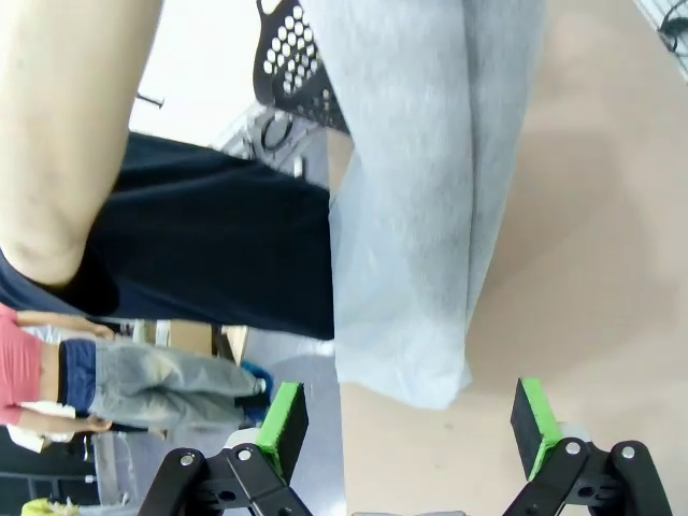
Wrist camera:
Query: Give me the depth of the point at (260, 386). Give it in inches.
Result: 81.9in.
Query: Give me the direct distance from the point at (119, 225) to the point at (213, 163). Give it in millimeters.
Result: The distance is about 190mm.
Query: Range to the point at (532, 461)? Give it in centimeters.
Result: The depth is 9.5cm.
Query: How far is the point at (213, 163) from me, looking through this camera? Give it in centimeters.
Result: Looks like 57.0cm.
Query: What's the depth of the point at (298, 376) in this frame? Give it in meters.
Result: Maybe 1.915m.
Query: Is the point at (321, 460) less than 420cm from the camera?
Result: Yes
